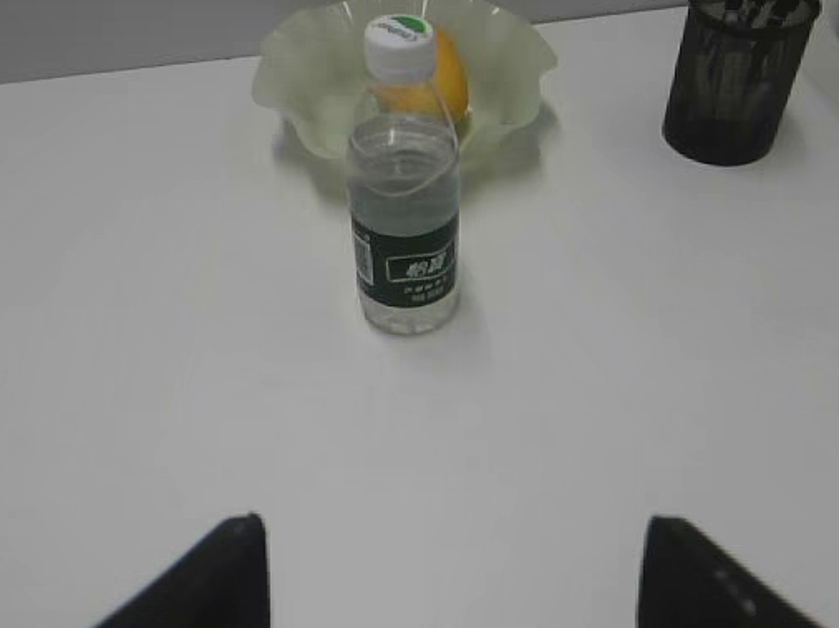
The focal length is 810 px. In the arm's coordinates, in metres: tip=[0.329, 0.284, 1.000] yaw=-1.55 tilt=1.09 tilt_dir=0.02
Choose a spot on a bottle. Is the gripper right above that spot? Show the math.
Bottle: at (402, 144)
Spot straight below the gripper: below the image
Offset right in the image ≈ -0.018 m
Offset up in the image ≈ 0.277 m
Image right, in the arm's axes = (cos(yaw), sin(yaw)) = (cos(-1.55), sin(-1.55)) = (0.021, -1.000)
Image up, in the arm's axes = (-sin(yaw), cos(yaw)) = (1.000, 0.021)
Move = offset right × image right + offset up × image up = -0.018 × (0.021, -1.000) + 0.277 × (1.000, 0.021) = (0.277, 0.024) m
Target = tip + move = (0.329, 0.284) + (0.277, 0.024) = (0.606, 0.308) m
Length of the move = √(0.277² + 0.024²) = 0.278 m
Lined up (within 0.02 m)? 0.278 ≥ 0.02, so no
